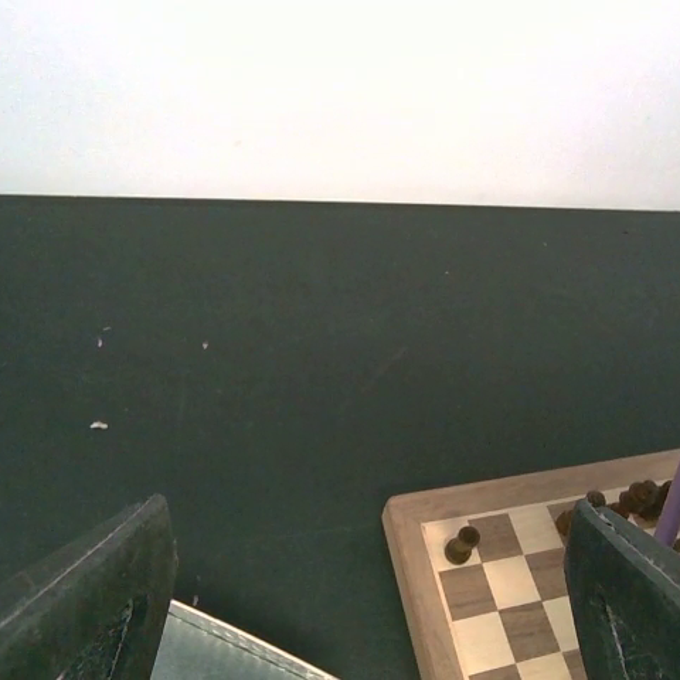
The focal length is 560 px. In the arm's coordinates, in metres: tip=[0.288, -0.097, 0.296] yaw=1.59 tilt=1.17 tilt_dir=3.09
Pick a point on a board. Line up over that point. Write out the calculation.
Board: pixel (488, 616)
Going straight down, the gripper lands: below the picture
Offset right in the picture ≈ 0.110 m
Offset up in the picture ≈ 0.059 m
Picture right, in the arm's axes = (cos(yaw), sin(yaw)) = (cos(1.59), sin(1.59)) = (-0.019, 1.000)
Picture up, in the arm's axes = (-sin(yaw), cos(yaw)) = (-1.000, -0.019)
Move = offset right × picture right + offset up × picture up = 0.110 × (-0.019, 1.000) + 0.059 × (-1.000, -0.019) = (-0.061, 0.109) m
New position = tip + move = (0.288, -0.097) + (-0.061, 0.109) = (0.227, 0.012) m
Length of the move = √((-0.061)² + 0.109²) = 0.125 m
Lined up before the move (within 0.02 m)? 0.125 ≥ 0.02, so no
